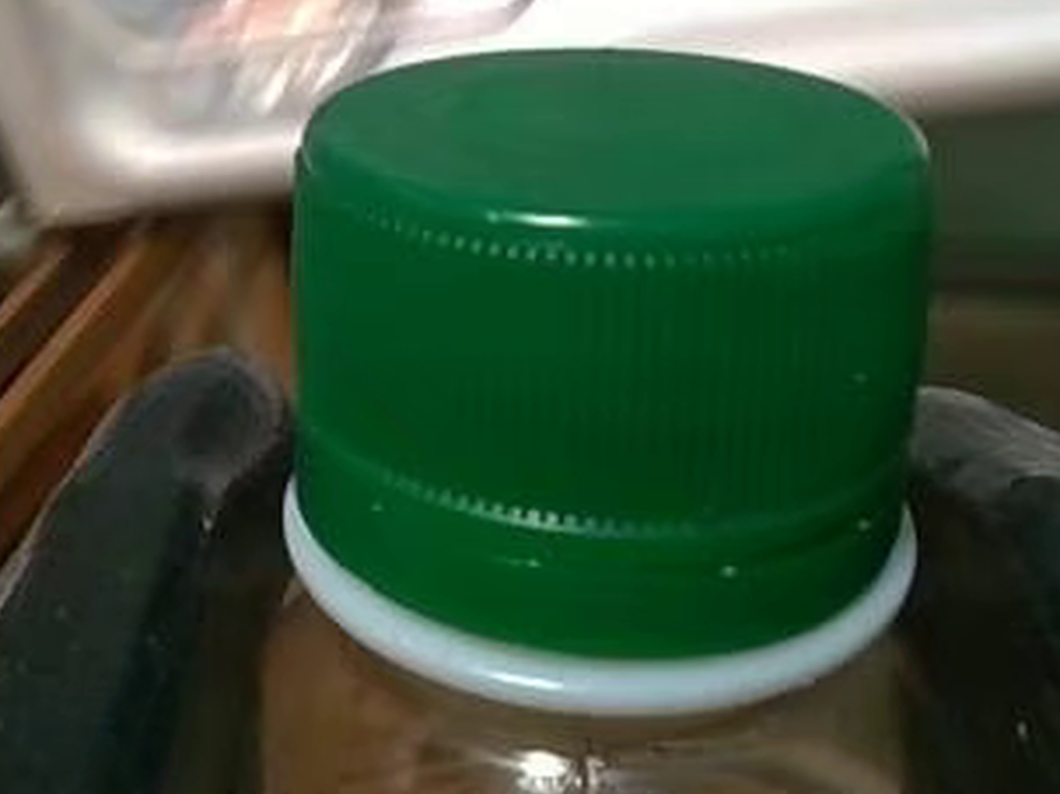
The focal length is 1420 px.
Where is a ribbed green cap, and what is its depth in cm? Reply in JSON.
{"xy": [610, 288], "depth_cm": 5.9}
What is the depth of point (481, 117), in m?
0.07
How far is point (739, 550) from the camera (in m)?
0.06
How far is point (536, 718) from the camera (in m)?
0.07
